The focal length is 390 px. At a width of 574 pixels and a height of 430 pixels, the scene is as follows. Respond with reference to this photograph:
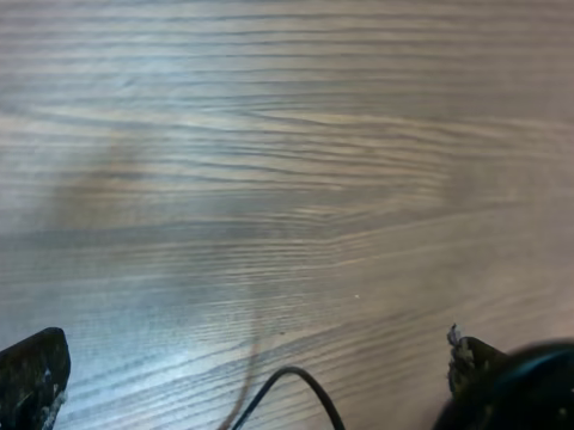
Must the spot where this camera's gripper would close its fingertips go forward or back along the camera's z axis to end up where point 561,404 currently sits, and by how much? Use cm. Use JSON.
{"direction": "back", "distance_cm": 2.9}

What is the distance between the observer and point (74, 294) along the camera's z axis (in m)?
0.234

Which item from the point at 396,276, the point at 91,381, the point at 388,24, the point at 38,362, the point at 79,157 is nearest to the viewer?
the point at 38,362

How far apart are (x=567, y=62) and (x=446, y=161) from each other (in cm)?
15.5

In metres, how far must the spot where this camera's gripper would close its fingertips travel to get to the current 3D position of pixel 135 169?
0.177

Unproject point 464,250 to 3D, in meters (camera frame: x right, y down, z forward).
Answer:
(0.157, 0.031, 0.352)

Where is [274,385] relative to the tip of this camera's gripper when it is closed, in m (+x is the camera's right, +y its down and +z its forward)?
(-0.004, 0.099, 0.206)

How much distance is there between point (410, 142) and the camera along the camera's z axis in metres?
0.310

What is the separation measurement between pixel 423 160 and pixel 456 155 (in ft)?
0.109

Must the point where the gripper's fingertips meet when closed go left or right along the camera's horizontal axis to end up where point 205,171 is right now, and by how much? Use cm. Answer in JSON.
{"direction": "left", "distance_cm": 4.7}

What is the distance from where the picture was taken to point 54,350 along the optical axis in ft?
0.280

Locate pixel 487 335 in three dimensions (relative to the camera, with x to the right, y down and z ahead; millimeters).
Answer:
(192, 116, 382)

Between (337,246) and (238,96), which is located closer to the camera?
(238,96)

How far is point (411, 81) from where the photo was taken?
0.987 feet

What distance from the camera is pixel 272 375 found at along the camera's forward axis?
0.299 m

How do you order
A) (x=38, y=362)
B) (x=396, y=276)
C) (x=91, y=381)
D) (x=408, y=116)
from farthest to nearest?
(x=396, y=276) → (x=408, y=116) → (x=91, y=381) → (x=38, y=362)

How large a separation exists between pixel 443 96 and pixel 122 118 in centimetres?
24.1

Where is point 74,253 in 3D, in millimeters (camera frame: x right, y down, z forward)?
(-130, 24, 230)

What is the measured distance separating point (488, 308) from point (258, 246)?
0.793ft

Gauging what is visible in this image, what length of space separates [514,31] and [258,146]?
24.2 centimetres

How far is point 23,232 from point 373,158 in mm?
240

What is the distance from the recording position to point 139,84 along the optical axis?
228 mm

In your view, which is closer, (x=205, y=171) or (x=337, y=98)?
(x=205, y=171)

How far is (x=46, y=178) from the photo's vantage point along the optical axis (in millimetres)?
217

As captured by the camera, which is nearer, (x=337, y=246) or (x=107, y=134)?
(x=107, y=134)

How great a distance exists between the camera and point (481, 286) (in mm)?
367

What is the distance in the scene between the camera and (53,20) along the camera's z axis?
0.206 meters
